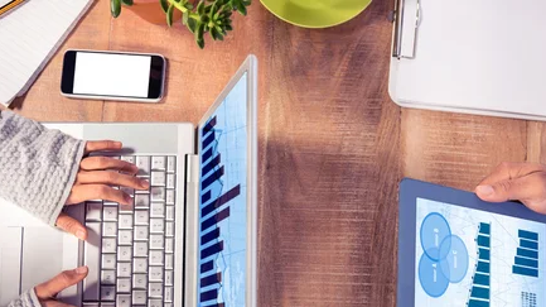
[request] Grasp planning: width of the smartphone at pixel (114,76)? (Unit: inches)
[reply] About 2.1 in.
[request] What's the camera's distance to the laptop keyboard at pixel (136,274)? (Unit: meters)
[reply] About 0.900 m.
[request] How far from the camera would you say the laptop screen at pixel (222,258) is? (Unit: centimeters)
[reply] About 80.4 cm.
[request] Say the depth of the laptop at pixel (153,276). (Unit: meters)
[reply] About 0.899 m.
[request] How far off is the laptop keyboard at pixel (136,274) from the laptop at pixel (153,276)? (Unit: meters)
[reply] About 0.018 m.
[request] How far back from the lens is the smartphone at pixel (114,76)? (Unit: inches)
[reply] About 36.6 in.
